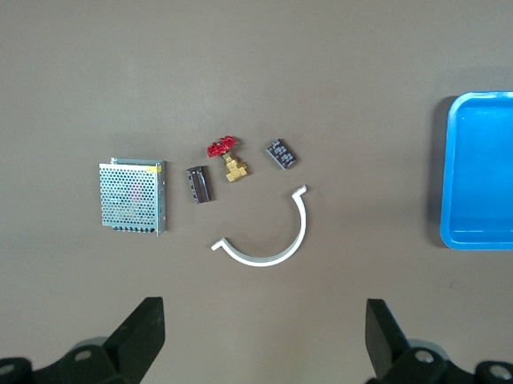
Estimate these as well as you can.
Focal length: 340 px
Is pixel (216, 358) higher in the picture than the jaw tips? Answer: No.
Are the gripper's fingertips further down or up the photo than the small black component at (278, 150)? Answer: In the photo, the gripper's fingertips appear further down.
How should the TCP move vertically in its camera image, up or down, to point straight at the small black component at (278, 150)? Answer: Up.
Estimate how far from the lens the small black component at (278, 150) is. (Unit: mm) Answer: 578 millimeters from the camera.
